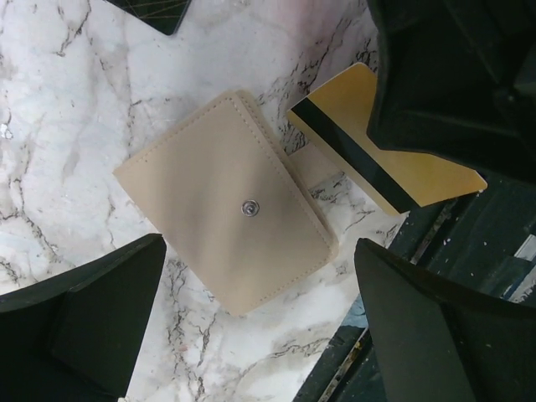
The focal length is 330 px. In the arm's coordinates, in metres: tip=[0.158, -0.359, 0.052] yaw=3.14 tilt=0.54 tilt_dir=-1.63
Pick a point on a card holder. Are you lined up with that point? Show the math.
Card holder: pixel (216, 184)
Where the gripper would land: (256, 226)
Error right in the picture: about -0.019 m
Error up in the picture: about 0.023 m
Picture right, in the arm's axes = (cos(yaw), sin(yaw)) = (cos(3.14), sin(3.14)) = (-1.000, 0.002)
Picture up, in the arm's axes = (-sin(yaw), cos(yaw)) = (-0.002, -1.000)
Move = error right * picture right + error up * picture up = -0.019 * (-1.000, 0.002) + 0.023 * (-0.002, -1.000) = (0.019, -0.023) m
New position = tip + move = (0.158, -0.359) + (0.019, -0.023) = (0.177, -0.382) m
Length of the move = sqrt(0.019^2 + (-0.023)^2) = 0.030 m
Lined up (within 0.02 m)? 0.030 >= 0.02, so no
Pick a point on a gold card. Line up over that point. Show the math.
Gold card: pixel (400, 180)
Where the gripper would land: (256, 226)
Error right in the picture: about 0.072 m
Error up in the picture: about 0.024 m
Picture right, in the arm's axes = (cos(yaw), sin(yaw)) = (cos(3.14), sin(3.14)) = (-1.000, 0.002)
Picture up, in the arm's axes = (-sin(yaw), cos(yaw)) = (-0.002, -1.000)
Move = error right * picture right + error up * picture up = 0.072 * (-1.000, 0.002) + 0.024 * (-0.002, -1.000) = (-0.072, -0.024) m
New position = tip + move = (0.158, -0.359) + (-0.072, -0.024) = (0.086, -0.383) m
Length of the move = sqrt((-0.072)^2 + (-0.024)^2) = 0.076 m
Already lined up (within 0.02 m)? 0.076 >= 0.02, so no
